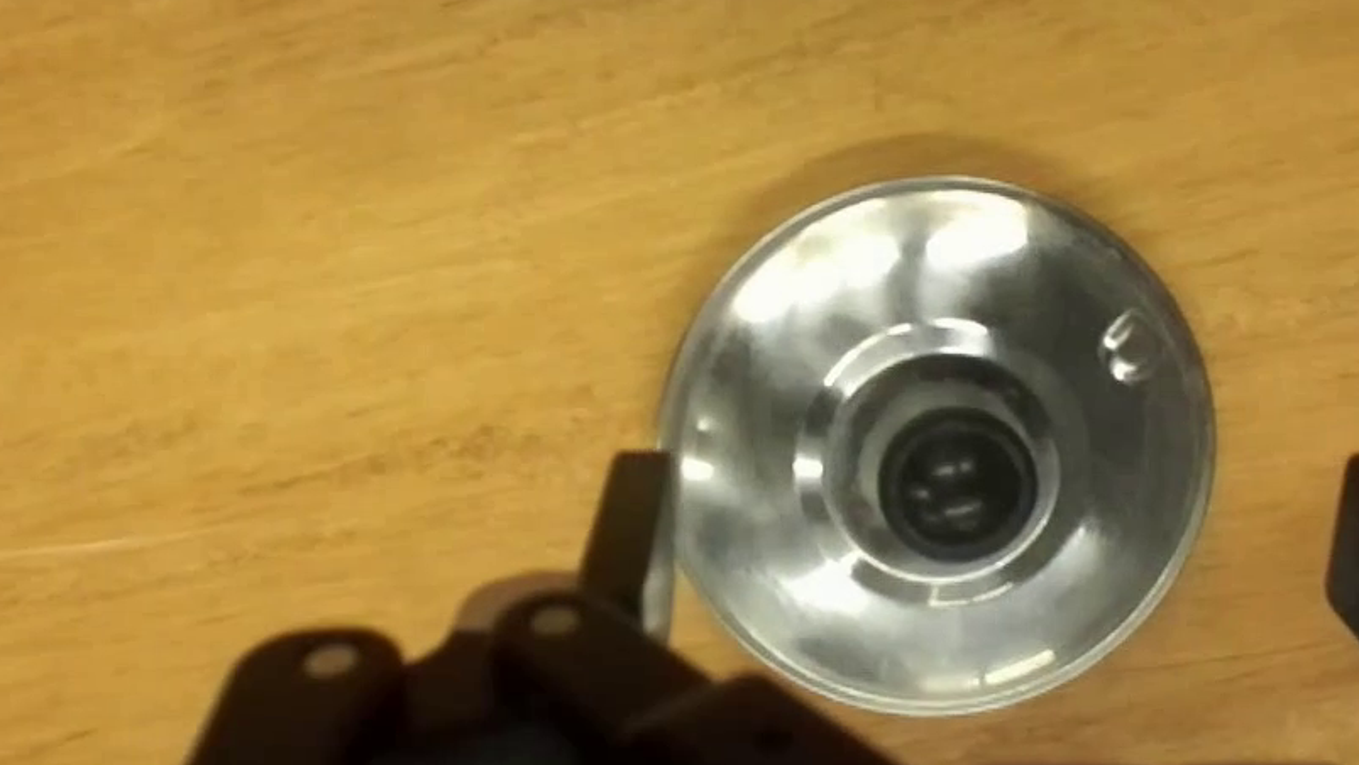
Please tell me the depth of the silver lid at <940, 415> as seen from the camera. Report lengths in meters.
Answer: 0.200 meters
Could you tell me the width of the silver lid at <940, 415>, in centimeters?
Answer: 9.3 centimeters
